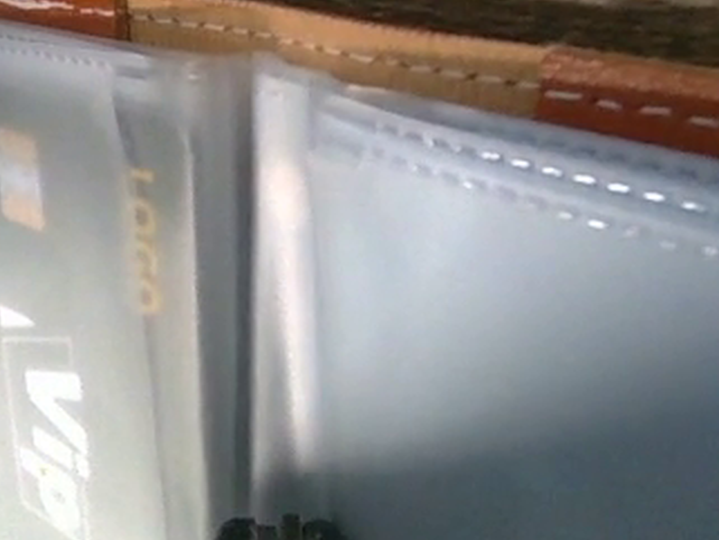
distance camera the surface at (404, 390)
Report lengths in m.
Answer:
Roughly 0.08 m.
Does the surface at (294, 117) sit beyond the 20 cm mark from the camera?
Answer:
Nope.
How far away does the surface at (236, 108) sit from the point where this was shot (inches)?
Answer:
Roughly 3 in.
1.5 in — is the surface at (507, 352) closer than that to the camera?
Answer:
Nope.
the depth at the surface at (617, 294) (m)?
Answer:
Roughly 0.06 m.
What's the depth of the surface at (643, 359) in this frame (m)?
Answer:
Roughly 0.06 m.
